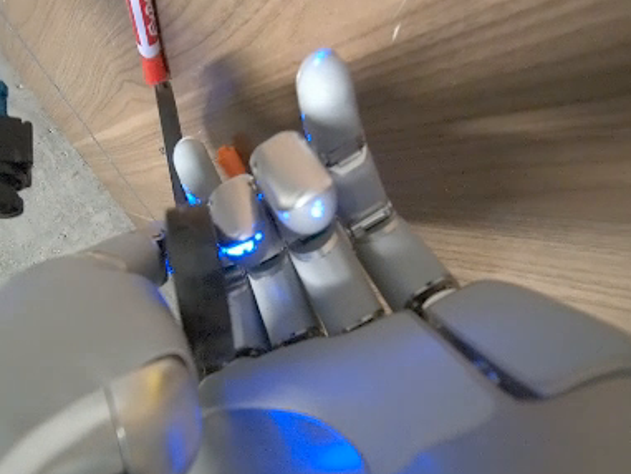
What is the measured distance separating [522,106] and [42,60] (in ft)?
2.038

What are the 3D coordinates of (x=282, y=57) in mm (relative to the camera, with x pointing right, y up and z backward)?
(-20, 92, -209)

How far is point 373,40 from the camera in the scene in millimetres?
171

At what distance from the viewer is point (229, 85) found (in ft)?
0.833

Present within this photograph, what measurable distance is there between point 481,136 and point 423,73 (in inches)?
1.35

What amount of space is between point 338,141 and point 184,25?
0.643 ft

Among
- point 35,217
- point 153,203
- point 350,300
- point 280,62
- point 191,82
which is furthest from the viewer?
point 35,217

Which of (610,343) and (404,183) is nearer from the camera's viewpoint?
(610,343)

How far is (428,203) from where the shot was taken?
0.702 feet

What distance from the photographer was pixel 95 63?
376 millimetres

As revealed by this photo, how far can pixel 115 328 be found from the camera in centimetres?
5.1

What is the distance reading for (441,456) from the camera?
57mm

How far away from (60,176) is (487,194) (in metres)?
0.900

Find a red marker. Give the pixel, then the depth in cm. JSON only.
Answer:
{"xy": [141, 9], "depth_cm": 23.9}

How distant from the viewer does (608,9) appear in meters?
0.125

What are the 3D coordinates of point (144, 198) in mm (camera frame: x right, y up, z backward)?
(-298, 63, -601)

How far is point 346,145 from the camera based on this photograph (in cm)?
10.8

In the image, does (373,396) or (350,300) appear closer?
(373,396)
